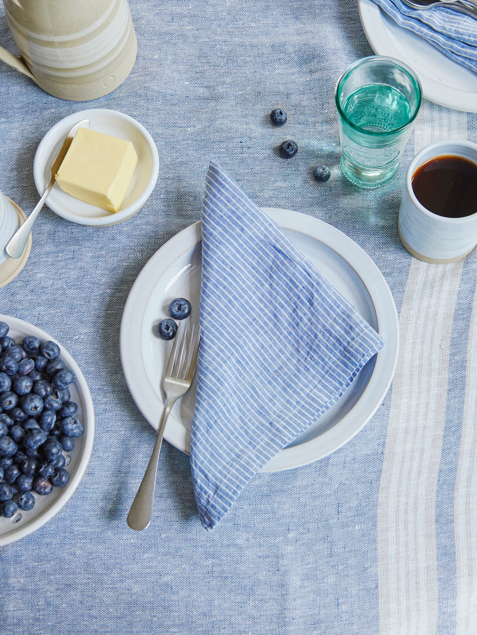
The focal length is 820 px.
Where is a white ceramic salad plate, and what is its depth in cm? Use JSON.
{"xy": [185, 284], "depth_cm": 66.2}
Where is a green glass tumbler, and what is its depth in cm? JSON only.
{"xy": [376, 117], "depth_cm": 67.9}
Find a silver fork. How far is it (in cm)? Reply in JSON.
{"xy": [173, 393], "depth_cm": 62.9}
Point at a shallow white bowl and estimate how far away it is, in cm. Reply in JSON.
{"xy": [114, 129], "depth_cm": 68.8}
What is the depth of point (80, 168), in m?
0.648
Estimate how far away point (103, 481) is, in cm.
64.3
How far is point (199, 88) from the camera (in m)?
0.708
